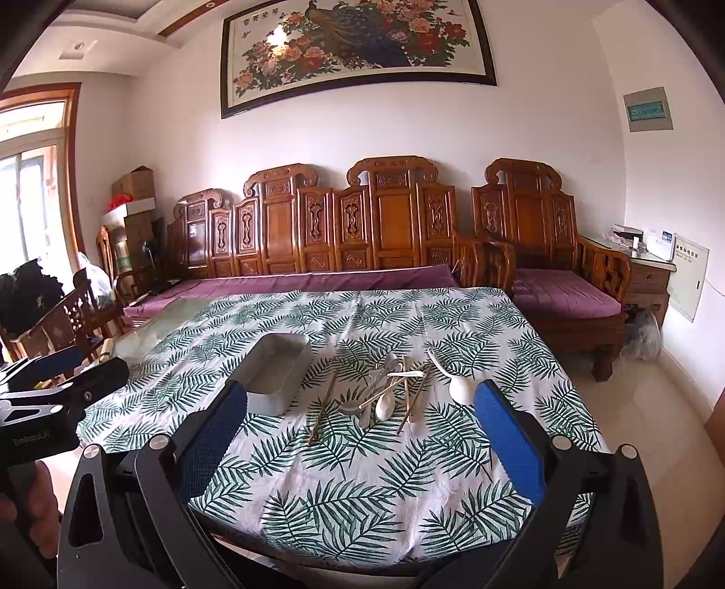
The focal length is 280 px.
deeper object, the single chopstick at (325, 400) vs the empty grey rectangular tin at (274, 373)	the empty grey rectangular tin
more distant: the armchair at (544, 253) or pixel (383, 479)	the armchair at (544, 253)
camera proximity pixel (410, 318) vs pixel (507, 273)	pixel (410, 318)
